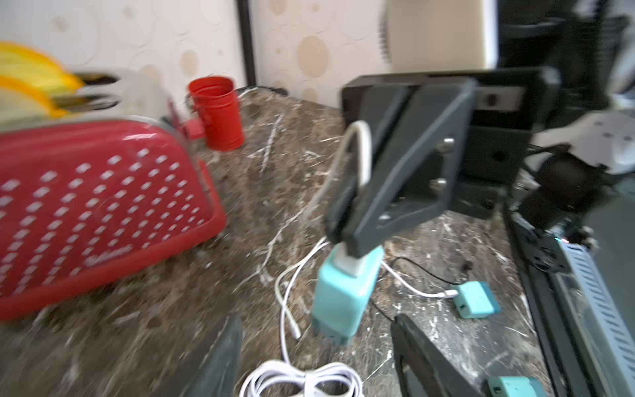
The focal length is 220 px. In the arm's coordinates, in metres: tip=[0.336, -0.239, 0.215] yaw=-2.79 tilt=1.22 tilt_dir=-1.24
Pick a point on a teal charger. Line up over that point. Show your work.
Teal charger: at (340, 302)
Where the gripper would land: (306, 380)
Offset right in the picture ≈ 0.012 m
Offset up in the picture ≈ 0.010 m
Picture right, in the arm's axes = (cos(yaw), sin(yaw)) = (cos(-2.79), sin(-2.79)) = (-0.939, -0.344)
Picture up, in the arm's axes = (-sin(yaw), cos(yaw)) = (0.344, -0.939)
Move = offset right × picture right + offset up × picture up = 0.012 × (-0.939, -0.344) + 0.010 × (0.344, -0.939) = (-0.008, -0.014) m
Target = tip + move = (0.336, -0.239) + (-0.008, -0.014) = (0.328, -0.253) m
Distance to move = √((-0.008)² + (-0.014)²) = 0.016 m
Lined up before the move (within 0.02 m)? 0.016 < 0.02, so yes
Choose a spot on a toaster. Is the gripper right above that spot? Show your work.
Toaster: at (103, 205)
Where the gripper would land: (306, 380)
Offset right in the picture ≈ -0.219 m
Offset up in the picture ≈ 0.126 m
Picture right, in the arm's axes = (cos(yaw), sin(yaw)) = (cos(-2.79), sin(-2.79)) = (-0.939, -0.344)
Picture up, in the arm's axes = (-sin(yaw), cos(yaw)) = (0.344, -0.939)
Move = offset right × picture right + offset up × picture up = -0.219 × (-0.939, -0.344) + 0.126 × (0.344, -0.939) = (0.249, -0.043) m
Target = tip + move = (0.336, -0.239) + (0.249, -0.043) = (0.585, -0.282) m
Distance to move = √(0.249² + (-0.043)²) = 0.253 m
Lined up (within 0.02 m)? 0.253 ≥ 0.02, so no
